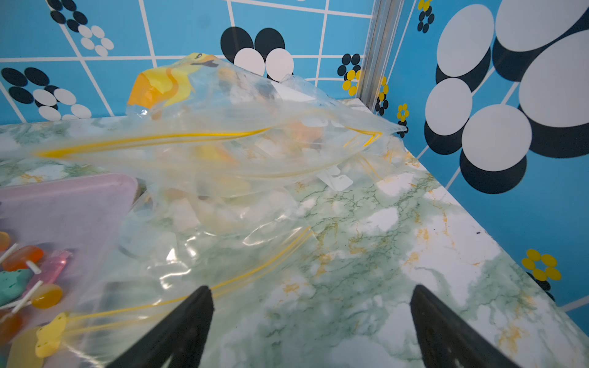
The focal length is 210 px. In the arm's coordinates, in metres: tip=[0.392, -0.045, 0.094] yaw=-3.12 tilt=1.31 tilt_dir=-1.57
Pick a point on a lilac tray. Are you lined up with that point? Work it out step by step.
Lilac tray: at (68, 213)
Where the gripper would land, going straight down: (298, 343)
Error right in the image ≈ -0.230 m
Error up in the image ≈ 0.092 m
Image right, in the arm's axes = (cos(yaw), sin(yaw)) = (cos(-3.12), sin(-3.12)) = (-1.000, -0.022)
Image up, in the arm's axes = (-sin(yaw), cos(yaw)) = (0.022, -1.000)
Move = error right × image right + error up × image up = -0.230 × (-1.000, -0.022) + 0.092 × (0.022, -1.000) = (0.232, -0.087) m
Target = tip + move = (0.392, -0.045) + (0.232, -0.087) = (0.624, -0.132) m
Distance to move = √(0.232² + (-0.087)²) = 0.248 m
Lined up (within 0.02 m)? 0.248 ≥ 0.02, so no
